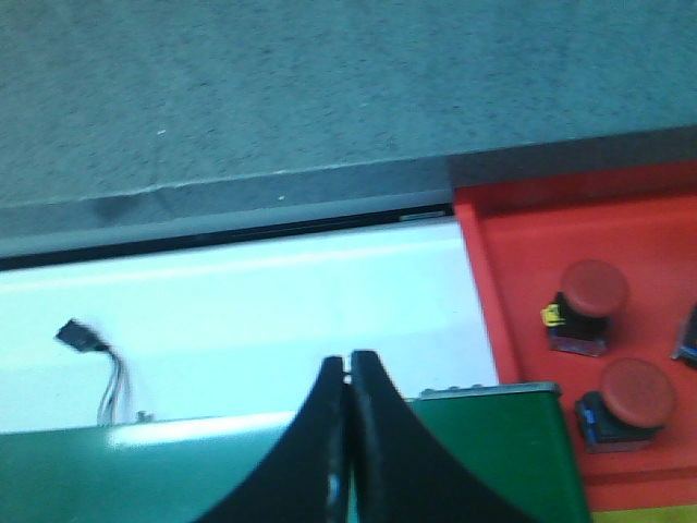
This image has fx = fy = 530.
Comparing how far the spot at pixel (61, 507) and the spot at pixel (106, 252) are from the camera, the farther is the spot at pixel (106, 252).
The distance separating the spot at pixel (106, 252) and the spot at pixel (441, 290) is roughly 30 cm.
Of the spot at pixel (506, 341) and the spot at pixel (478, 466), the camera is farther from the spot at pixel (506, 341).
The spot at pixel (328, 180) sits 40 cm from the camera.
